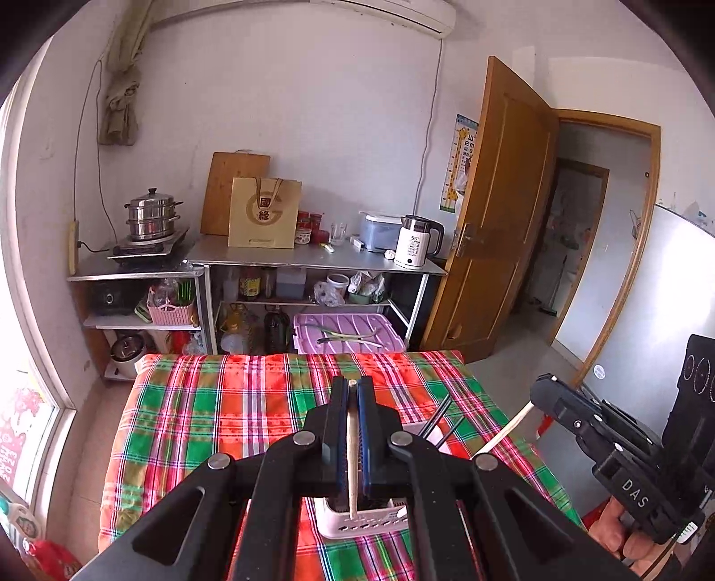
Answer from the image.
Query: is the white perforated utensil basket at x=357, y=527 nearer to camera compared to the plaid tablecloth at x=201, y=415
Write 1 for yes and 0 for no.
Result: 1
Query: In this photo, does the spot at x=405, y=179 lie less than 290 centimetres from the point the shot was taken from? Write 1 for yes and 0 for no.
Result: 1
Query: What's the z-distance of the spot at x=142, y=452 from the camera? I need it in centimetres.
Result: Around 29.5 centimetres.
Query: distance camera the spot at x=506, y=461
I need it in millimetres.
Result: It's 408 millimetres away.
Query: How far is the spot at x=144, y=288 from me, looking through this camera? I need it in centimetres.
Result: 100.4 centimetres, roughly.
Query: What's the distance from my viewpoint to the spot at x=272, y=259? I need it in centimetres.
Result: Close to 108.5 centimetres.
